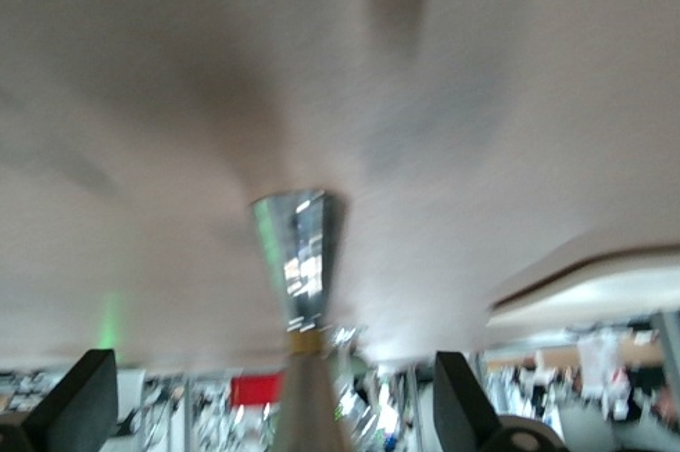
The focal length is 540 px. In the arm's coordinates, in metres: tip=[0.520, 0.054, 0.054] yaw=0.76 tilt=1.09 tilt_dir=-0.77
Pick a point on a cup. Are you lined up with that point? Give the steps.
Cup: pixel (303, 258)
Spot straight below the gripper: (263, 186)
Offset right in the image ≈ 0.012 m
Offset up in the image ≈ -0.024 m
Image right, in the arm's axes = (cos(yaw), sin(yaw)) = (cos(0.76), sin(0.76)) = (0.725, 0.689)
Image up, in the arm's axes = (-sin(yaw), cos(yaw)) = (-0.689, 0.725)
Move = offset right · image right + offset up · image up = 0.012 · (0.725, 0.689) + (-0.024) · (-0.689, 0.725) = (0.025, -0.009) m
New position = tip + move = (0.520, 0.054) + (0.025, -0.009) = (0.545, 0.045) m
Distance to move = √(0.025² + (-0.009)²) = 0.027 m
Lined up (within 0.02 m)? 0.027 ≥ 0.02, so no
